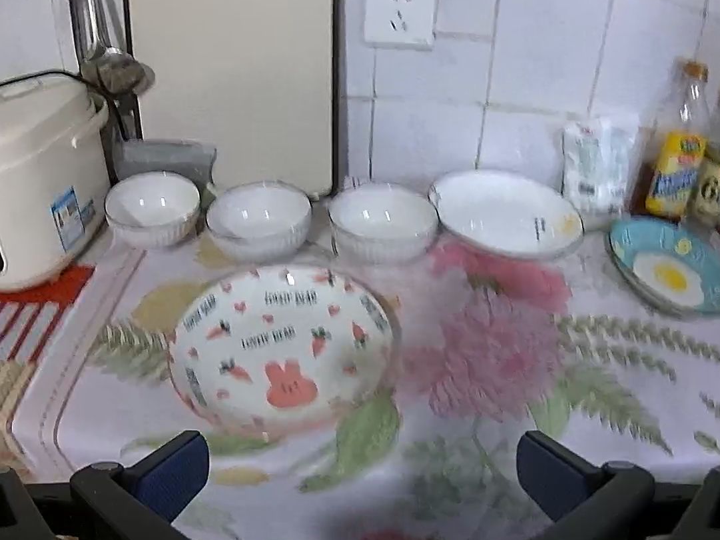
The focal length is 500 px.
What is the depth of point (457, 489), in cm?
37.5
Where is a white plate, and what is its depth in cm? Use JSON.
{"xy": [279, 349], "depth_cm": 45.9}
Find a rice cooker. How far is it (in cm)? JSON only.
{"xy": [12, 174], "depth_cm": 40.8}
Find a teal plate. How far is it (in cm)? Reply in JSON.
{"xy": [668, 264], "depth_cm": 56.7}
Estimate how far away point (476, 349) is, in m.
0.464
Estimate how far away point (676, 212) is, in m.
0.611
